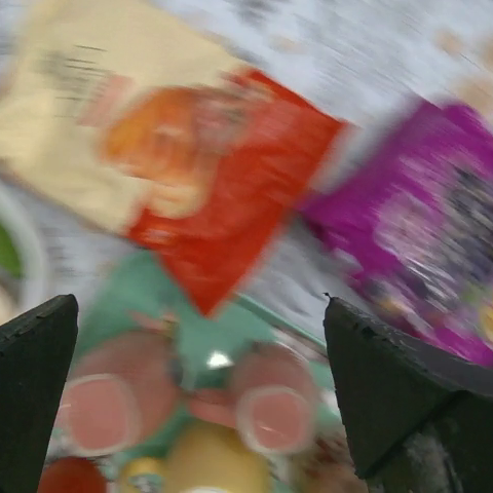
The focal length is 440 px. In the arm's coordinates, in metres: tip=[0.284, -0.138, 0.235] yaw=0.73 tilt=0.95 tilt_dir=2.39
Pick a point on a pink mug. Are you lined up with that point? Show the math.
Pink mug: at (264, 405)
Where the gripper would land if it went straight down: (231, 293)
Error right in the picture: about 0.024 m
Error up in the picture: about -0.068 m
Picture right, in the arm's axes = (cos(yaw), sin(yaw)) = (cos(0.73), sin(0.73)) = (0.745, 0.667)
Picture up, in the arm's axes = (-sin(yaw), cos(yaw)) = (-0.667, 0.745)
Move = error right * picture right + error up * picture up = 0.024 * (0.745, 0.667) + (-0.068) * (-0.667, 0.745) = (0.063, -0.035) m
Goal = tip + move = (0.284, -0.138) + (0.063, -0.035) = (0.347, -0.173) m
Distance to move = sqrt(0.063^2 + (-0.035)^2) = 0.072 m
Lined up (within 0.02 m)? 0.072 >= 0.02, so no
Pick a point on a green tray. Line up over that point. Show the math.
Green tray: at (140, 292)
Where the gripper would land if it went straight down: (231, 293)
Error right in the picture: about -0.078 m
Error up in the picture: about 0.000 m
Picture right, in the arm's axes = (cos(yaw), sin(yaw)) = (cos(0.73), sin(0.73)) = (0.745, 0.667)
Picture up, in the arm's axes = (-sin(yaw), cos(yaw)) = (-0.667, 0.745)
Move = error right * picture right + error up * picture up = -0.078 * (0.745, 0.667) + 0.000 * (-0.667, 0.745) = (-0.058, -0.052) m
Goal = tip + move = (0.284, -0.138) + (-0.058, -0.052) = (0.226, -0.190) m
Distance to move = sqrt((-0.058)^2 + (-0.052)^2) = 0.078 m
Lined up before moving (within 0.02 m)? 0.078 >= 0.02, so no
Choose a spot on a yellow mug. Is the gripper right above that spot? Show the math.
Yellow mug: at (210, 464)
Where the gripper would land if it went straight down: (231, 293)
Error right in the picture: about -0.010 m
Error up in the picture: about -0.109 m
Picture right, in the arm's axes = (cos(yaw), sin(yaw)) = (cos(0.73), sin(0.73)) = (0.745, 0.667)
Picture up, in the arm's axes = (-sin(yaw), cos(yaw)) = (-0.667, 0.745)
Move = error right * picture right + error up * picture up = -0.010 * (0.745, 0.667) + (-0.109) * (-0.667, 0.745) = (0.065, -0.088) m
Goal = tip + move = (0.284, -0.138) + (0.065, -0.088) = (0.349, -0.226) m
Distance to move = sqrt(0.065^2 + (-0.088)^2) = 0.109 m
Lined up (within 0.02 m)? 0.109 >= 0.02, so no
